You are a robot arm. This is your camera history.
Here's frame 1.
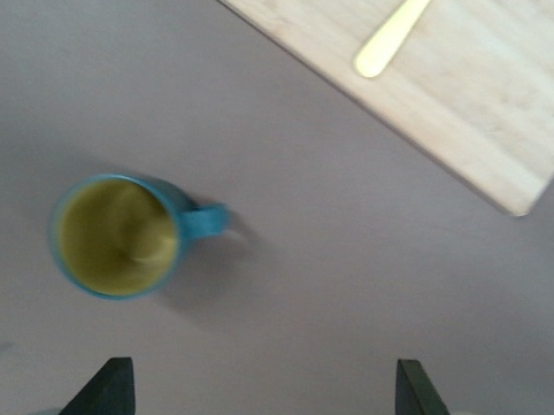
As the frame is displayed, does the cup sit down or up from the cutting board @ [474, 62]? down
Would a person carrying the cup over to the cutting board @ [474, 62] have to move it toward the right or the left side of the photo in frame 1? right
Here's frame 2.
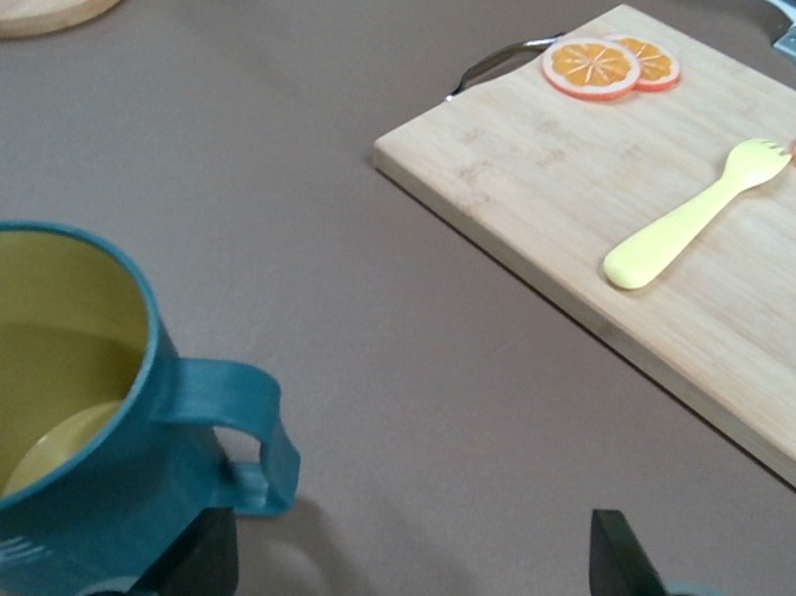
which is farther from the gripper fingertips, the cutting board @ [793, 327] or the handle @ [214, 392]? cutting board
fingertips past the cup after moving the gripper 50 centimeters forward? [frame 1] yes
